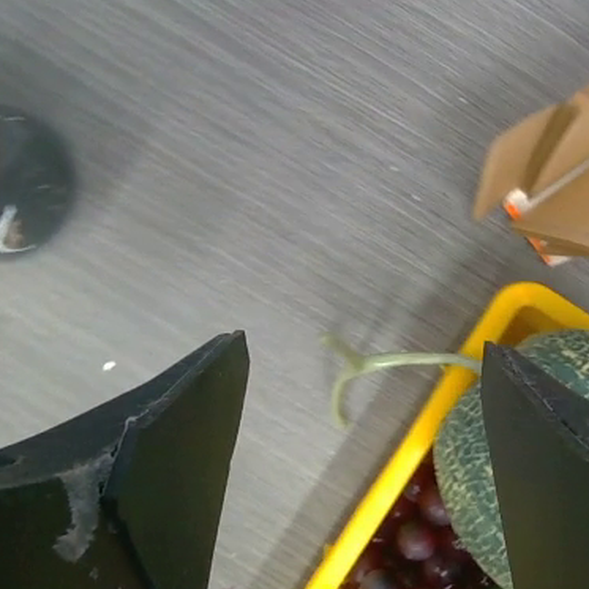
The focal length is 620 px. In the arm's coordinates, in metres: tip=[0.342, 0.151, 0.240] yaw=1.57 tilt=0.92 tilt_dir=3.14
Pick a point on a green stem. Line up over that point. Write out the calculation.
Green stem: pixel (444, 359)
Spot straight below the gripper: (362, 328)
Error right in the image ≈ 0.040 m
Error up in the image ≈ -0.013 m
Image right, in the arm's axes = (cos(yaw), sin(yaw)) = (cos(1.57), sin(1.57)) = (0.001, 1.000)
Image up, in the arm's axes = (-sin(yaw), cos(yaw)) = (-1.000, 0.001)
Move = error right × image right + error up × image up = 0.040 × (0.001, 1.000) + (-0.013) × (-1.000, 0.001) = (0.013, 0.040) m
Goal = tip + move = (0.342, 0.151) + (0.013, 0.040) = (0.355, 0.191) m
Length of the move = √(0.013² + 0.040²) = 0.042 m
Lined up before the move (within 0.02 m)? 0.042 ≥ 0.02, so no
